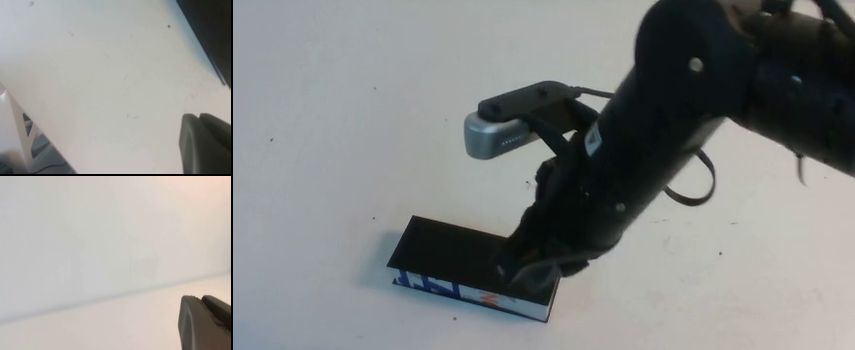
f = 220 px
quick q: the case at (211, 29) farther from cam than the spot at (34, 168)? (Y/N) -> N
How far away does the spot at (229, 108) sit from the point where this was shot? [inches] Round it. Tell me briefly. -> The depth is 10 inches.
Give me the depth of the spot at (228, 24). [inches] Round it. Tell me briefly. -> Close to 9 inches.
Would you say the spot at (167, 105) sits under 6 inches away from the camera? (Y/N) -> N
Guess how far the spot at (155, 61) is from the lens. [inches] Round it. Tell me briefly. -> Roughly 11 inches.
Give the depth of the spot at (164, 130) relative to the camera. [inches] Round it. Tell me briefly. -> Depth: 11 inches.
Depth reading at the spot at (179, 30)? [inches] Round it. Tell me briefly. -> 10 inches, roughly.
